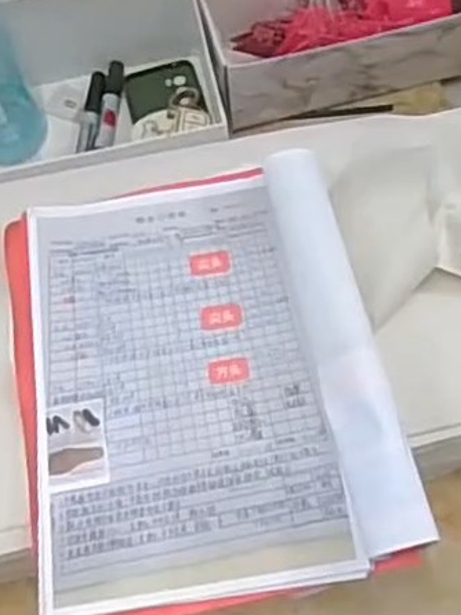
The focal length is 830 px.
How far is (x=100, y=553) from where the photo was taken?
560mm

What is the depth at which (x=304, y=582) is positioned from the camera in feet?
1.793

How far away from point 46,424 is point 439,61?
0.528 m

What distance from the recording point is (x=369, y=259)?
603mm

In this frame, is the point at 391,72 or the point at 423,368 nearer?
the point at 423,368

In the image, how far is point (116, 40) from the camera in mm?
864

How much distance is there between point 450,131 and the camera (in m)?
0.657

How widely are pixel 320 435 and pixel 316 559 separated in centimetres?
8.1

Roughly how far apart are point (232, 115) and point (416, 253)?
0.962ft

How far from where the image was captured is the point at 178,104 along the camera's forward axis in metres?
0.833

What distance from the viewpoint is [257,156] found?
0.669 metres

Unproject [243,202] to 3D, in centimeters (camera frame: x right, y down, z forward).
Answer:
(1.0, -8.3, 64.3)

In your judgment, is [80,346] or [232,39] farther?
[232,39]

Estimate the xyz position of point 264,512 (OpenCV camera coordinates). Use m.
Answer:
(0.023, 0.137, 0.562)

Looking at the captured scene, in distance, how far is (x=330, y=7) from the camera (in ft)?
2.508

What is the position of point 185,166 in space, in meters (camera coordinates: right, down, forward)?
(-0.036, -0.116, 0.671)

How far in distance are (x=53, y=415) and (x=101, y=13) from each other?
0.456 metres

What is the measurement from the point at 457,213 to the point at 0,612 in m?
0.473

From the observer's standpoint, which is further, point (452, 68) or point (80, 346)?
point (452, 68)

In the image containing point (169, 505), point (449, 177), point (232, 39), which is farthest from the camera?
point (232, 39)

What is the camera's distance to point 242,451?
1.898ft

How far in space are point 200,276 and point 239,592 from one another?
22.5 cm

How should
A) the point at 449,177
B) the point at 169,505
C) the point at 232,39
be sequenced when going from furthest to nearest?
the point at 232,39 > the point at 449,177 > the point at 169,505
